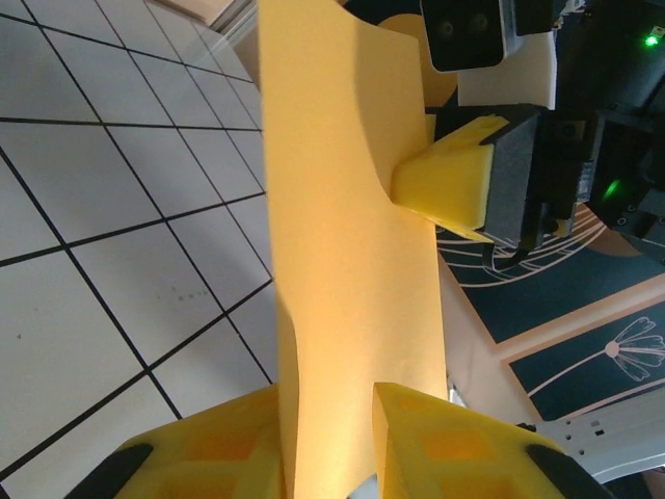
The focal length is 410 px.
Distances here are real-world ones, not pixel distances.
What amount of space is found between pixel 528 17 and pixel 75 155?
1.053 feet

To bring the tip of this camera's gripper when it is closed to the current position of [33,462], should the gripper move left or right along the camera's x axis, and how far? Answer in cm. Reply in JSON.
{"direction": "left", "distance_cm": 15.0}

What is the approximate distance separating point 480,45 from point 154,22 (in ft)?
1.613

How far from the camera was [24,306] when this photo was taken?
235 millimetres

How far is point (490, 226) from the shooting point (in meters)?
0.166

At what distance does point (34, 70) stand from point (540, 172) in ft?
1.246

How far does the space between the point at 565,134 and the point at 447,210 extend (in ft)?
0.271

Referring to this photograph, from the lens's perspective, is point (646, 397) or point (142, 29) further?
point (142, 29)

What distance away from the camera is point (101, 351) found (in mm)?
259

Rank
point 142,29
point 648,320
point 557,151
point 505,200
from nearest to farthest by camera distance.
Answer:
point 505,200
point 557,151
point 142,29
point 648,320

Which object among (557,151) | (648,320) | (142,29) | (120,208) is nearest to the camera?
(557,151)

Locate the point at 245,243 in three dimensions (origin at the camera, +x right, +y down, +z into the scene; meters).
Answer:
(-0.093, -0.009, 0.453)

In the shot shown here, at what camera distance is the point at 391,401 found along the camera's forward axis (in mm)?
79

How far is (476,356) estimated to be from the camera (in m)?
0.776

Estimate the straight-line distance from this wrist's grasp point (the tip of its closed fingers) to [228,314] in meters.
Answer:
0.296

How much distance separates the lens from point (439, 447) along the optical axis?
0.227 ft

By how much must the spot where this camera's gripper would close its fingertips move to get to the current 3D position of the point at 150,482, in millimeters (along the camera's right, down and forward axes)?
(-26, -3, -38)

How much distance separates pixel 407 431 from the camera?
0.224ft

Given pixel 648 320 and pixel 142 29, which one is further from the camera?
pixel 648 320

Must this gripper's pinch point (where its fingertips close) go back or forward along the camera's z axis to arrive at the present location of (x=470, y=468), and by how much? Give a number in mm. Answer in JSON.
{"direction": "back", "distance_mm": 35}

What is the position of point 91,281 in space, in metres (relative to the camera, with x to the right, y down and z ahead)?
(-0.163, 0.020, 0.278)

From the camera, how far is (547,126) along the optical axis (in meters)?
0.192

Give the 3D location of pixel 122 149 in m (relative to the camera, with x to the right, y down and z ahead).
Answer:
(-0.186, -0.092, 0.365)

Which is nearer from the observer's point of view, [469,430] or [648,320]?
[469,430]

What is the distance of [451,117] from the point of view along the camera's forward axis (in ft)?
0.687

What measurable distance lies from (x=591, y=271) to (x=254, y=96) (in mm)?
642

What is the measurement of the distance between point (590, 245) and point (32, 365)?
0.754 metres
